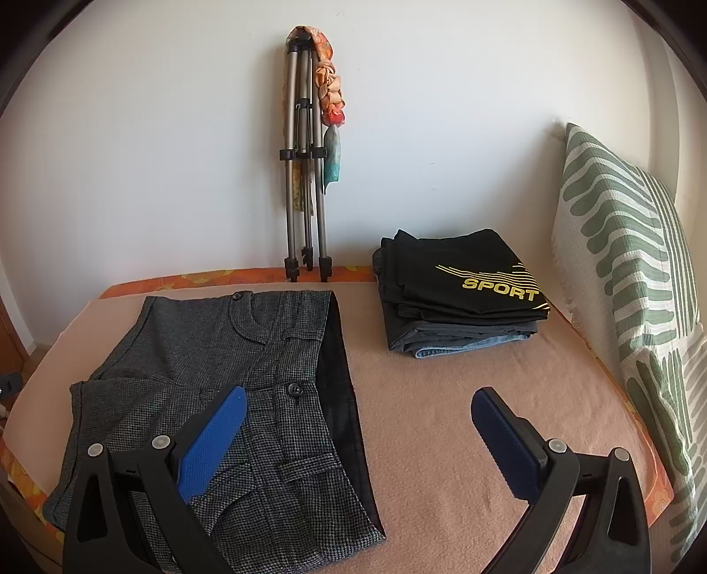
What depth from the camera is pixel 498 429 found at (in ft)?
0.246

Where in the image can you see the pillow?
(628, 283)

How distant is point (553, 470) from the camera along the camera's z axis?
46 millimetres

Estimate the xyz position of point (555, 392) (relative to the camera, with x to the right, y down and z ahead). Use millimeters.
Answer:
(280, 124, 292)

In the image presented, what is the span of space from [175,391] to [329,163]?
16.06 inches

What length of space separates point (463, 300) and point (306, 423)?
0.264 m

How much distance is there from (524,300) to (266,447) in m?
0.390

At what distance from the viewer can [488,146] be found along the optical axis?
450 mm

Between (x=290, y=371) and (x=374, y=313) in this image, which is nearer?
(x=290, y=371)

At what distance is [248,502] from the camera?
178mm

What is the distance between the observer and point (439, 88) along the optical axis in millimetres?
388

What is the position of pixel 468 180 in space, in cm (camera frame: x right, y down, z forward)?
(23.6, -26.0, 49.4)

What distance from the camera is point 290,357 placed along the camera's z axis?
1.069 feet

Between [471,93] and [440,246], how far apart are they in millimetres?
341

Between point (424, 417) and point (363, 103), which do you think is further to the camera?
point (363, 103)

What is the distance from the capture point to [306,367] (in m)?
0.316

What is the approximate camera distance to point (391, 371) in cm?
33.8
